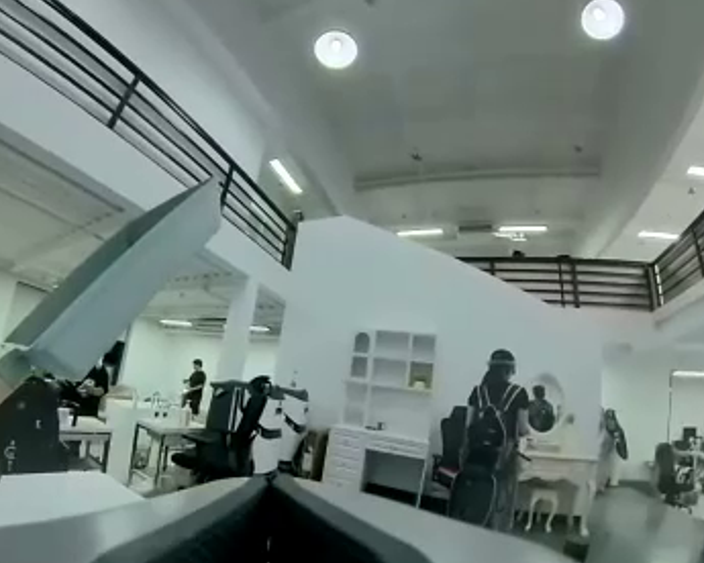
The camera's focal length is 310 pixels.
### 1 metre: is the point at (x=413, y=353) farther than that from the camera?
Yes.

### Which one is deeper in the image, the point at (x=403, y=229) or the point at (x=180, y=331)?
The point at (x=403, y=229).

### Looking at this photo, what's the depth of the point at (x=52, y=92) (metres)?
1.6 metres.

### Going by depth from the camera, is the point at (x=543, y=249) the nearer one relative to the point at (x=303, y=266)?
No.

### Judge whether the point at (x=394, y=170) lies more than 8.9 metres away from the camera.
No.

### how far apart the point at (x=52, y=92) and the point at (x=413, y=353)
I need it in metres.
4.3 metres.

